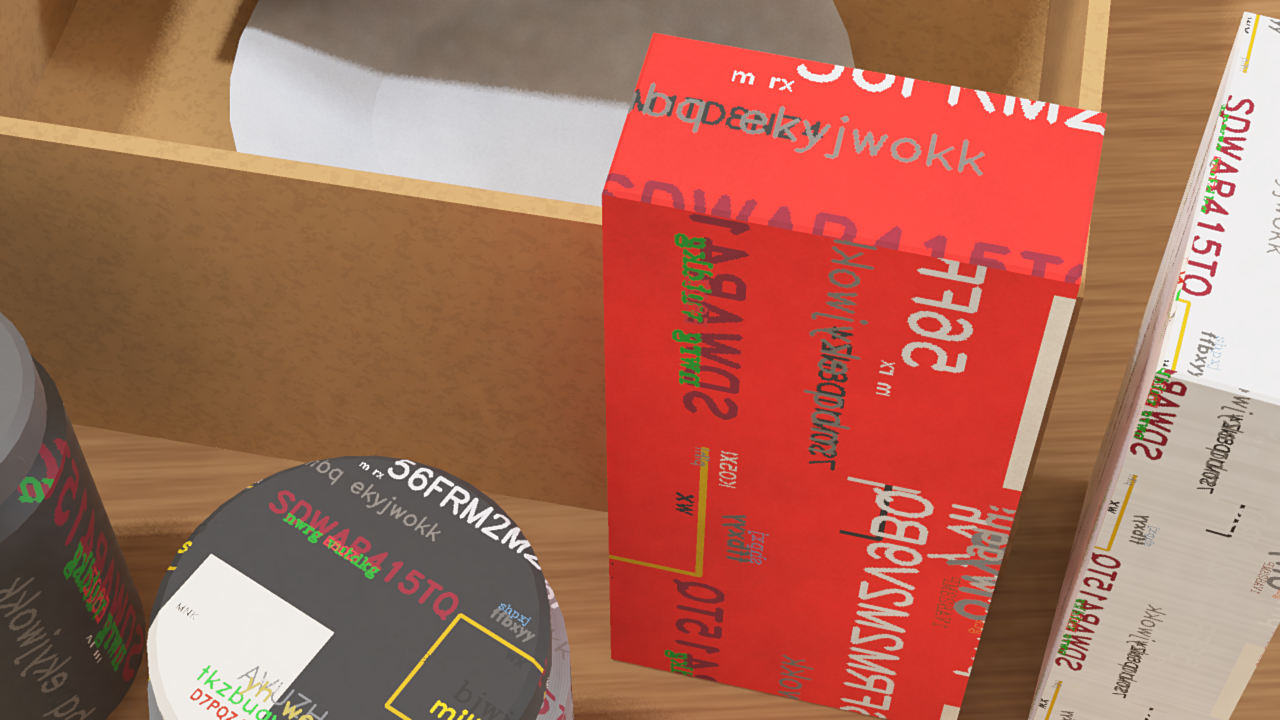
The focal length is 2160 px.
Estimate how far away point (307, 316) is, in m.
0.510
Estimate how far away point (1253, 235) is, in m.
0.389
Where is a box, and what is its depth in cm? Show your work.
Location: (827, 366)
Edges: (605, 346), (1040, 424)
Size in the image = sqrt((1040 - 605)**2 + (424 - 346)**2) = 442 px
True size ~ 8.5 cm
Depth = focal length * true size / size in the image = 2160 * 8.5 / 442 = 41.5 cm
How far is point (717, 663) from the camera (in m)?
0.522
